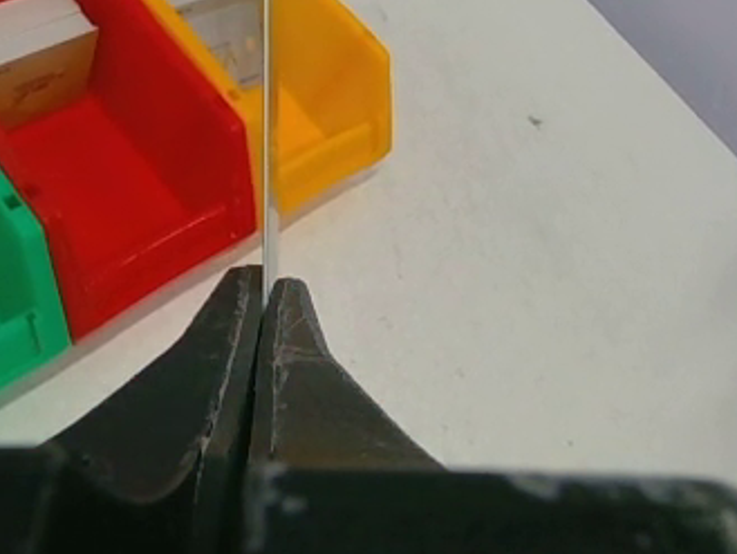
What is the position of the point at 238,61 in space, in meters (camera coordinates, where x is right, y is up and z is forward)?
(-0.082, 0.135, 0.541)

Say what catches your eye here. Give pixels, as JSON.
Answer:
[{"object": "credit card", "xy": [267, 95]}]

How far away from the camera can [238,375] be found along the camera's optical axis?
0.100 metres

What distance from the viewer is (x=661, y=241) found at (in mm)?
685

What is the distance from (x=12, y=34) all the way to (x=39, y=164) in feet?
0.235

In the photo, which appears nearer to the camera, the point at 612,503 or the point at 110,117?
the point at 612,503

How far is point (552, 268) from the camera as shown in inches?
24.19

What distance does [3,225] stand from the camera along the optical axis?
36.4 cm

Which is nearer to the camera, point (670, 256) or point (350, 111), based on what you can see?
point (350, 111)

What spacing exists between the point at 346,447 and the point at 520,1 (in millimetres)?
727

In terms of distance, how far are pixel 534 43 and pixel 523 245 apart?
8.27 inches

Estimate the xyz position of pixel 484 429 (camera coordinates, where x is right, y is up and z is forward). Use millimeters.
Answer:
(66, -87, 526)

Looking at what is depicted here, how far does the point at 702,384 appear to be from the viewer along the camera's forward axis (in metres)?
0.633

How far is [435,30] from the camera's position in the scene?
2.221 feet

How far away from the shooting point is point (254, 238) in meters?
0.504

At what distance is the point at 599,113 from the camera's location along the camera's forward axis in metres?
0.724

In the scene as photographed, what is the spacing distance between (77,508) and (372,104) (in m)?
0.503

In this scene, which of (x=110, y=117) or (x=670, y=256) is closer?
(x=110, y=117)
